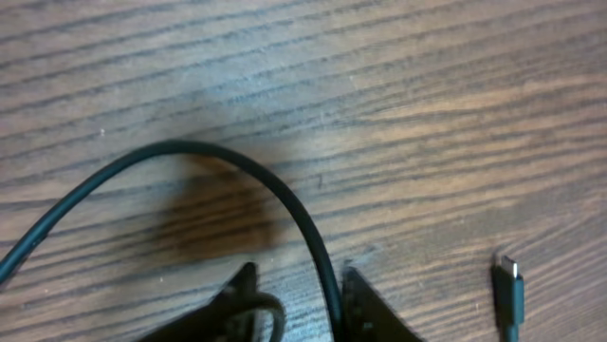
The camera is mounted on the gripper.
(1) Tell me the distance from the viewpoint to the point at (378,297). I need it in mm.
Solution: 72 mm.
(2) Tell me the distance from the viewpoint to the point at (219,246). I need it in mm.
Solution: 116 mm.
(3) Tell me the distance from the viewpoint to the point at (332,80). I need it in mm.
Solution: 122 mm.
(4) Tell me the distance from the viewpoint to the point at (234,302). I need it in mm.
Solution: 68 mm.
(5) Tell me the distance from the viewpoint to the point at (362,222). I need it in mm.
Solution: 129 mm.
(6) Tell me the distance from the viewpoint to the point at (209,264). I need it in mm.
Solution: 116 mm.
